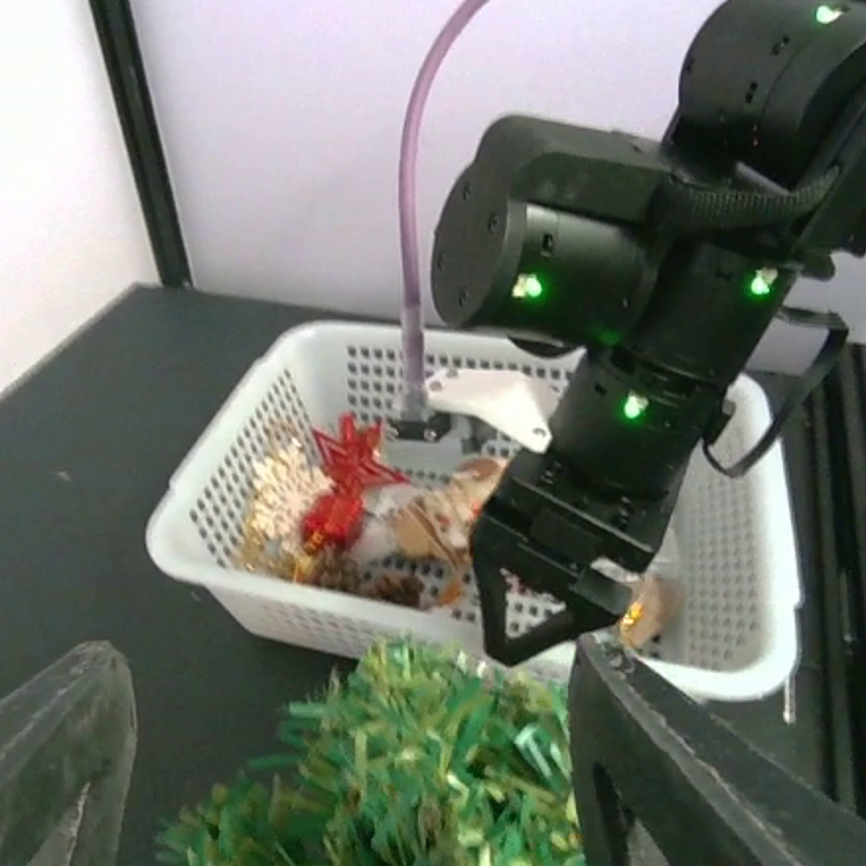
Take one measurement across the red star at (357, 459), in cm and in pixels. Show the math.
True size ~ 5.7 cm
Edge pixels: (340, 421), (370, 485)
Size in the image = sqrt((370 - 340)**2 + (485 - 421)**2) = 71 px
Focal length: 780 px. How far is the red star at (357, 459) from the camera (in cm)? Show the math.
Distance = focal length * true size / size in the image = 780 * 5.7 / 71 = 62.6 cm
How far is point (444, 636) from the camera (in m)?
0.381
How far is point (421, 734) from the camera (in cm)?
17.4
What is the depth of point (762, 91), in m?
0.229
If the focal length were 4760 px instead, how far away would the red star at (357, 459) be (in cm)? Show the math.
Distance = focal length * true size / size in the image = 4760 * 5.7 / 71 = 382.1 cm
